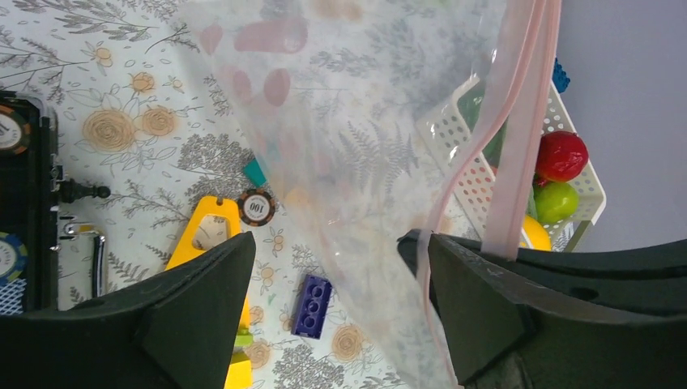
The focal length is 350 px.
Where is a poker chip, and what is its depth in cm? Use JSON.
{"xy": [256, 203], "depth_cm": 36.6}
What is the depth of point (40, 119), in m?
0.257
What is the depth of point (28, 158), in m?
0.256
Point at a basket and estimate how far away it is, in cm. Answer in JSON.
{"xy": [442, 126], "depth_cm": 44.1}
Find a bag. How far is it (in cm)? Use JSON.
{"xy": [334, 69], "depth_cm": 43.2}
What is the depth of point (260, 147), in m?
0.377
